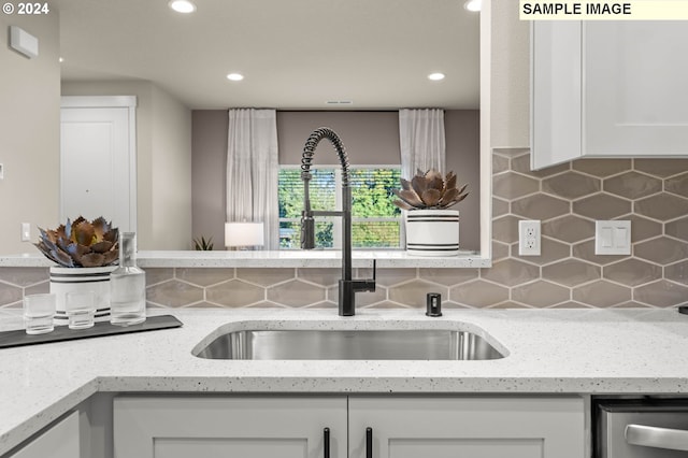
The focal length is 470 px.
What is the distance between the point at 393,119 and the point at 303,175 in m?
4.90

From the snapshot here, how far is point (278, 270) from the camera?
1.36 m

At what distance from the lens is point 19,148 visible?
2783mm

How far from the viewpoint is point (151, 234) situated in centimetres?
467

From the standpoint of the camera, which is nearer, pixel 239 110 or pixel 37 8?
pixel 37 8

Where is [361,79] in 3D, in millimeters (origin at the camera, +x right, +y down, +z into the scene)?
(175, -1478, 4629)

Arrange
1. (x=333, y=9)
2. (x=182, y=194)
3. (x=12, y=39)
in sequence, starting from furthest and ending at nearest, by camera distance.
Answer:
1. (x=182, y=194)
2. (x=333, y=9)
3. (x=12, y=39)

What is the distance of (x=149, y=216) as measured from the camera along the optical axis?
184 inches

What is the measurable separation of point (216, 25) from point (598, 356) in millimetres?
3323

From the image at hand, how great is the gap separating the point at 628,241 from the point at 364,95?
420 cm

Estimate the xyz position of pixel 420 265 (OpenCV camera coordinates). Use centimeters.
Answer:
(22, 10, 134)

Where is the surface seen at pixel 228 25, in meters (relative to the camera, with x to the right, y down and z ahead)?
(-0.83, -1.46, 3.37)

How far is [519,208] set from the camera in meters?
1.35

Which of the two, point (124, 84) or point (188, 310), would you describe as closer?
point (188, 310)

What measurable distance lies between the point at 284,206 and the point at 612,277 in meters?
4.89

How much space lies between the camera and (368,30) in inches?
137

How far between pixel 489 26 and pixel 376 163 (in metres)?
4.56

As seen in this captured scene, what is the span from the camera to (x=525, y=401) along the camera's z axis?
78cm

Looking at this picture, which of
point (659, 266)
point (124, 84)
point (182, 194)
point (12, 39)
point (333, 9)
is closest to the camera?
point (659, 266)

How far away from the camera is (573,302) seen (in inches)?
52.7

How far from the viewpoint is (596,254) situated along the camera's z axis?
1341 millimetres

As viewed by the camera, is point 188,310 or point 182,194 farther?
point 182,194

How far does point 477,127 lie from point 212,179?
3.41 metres
